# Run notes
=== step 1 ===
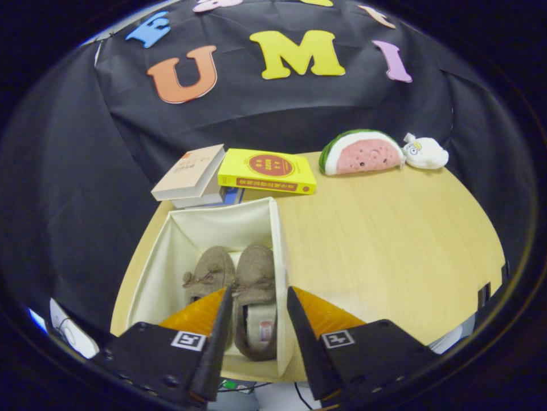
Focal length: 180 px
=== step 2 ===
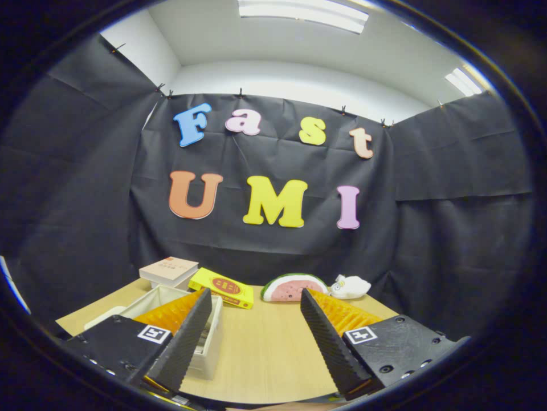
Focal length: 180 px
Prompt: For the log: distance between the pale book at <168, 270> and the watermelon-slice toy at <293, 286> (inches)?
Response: 20.9 inches

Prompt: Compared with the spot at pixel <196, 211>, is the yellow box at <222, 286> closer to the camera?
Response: yes

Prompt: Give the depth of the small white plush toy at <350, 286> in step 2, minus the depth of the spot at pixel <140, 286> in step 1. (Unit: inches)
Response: 21.7 inches

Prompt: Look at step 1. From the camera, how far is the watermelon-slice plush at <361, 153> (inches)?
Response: 19.4 inches

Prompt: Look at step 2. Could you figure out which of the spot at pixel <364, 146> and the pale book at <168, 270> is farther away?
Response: the spot at pixel <364, 146>

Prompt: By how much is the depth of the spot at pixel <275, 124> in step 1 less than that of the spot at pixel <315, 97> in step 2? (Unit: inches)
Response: 22.1 inches

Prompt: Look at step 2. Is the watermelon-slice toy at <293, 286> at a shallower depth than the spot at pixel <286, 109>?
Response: yes

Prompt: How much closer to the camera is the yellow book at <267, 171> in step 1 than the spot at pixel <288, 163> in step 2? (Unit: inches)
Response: 25.2 inches

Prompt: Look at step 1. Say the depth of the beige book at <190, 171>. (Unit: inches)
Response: 19.6 inches

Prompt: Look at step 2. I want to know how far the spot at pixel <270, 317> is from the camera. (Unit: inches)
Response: 21.9 inches

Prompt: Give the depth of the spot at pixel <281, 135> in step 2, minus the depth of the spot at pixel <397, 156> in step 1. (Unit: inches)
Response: 26.4 inches

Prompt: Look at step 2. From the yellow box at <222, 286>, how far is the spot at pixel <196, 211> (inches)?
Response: 22.4 inches

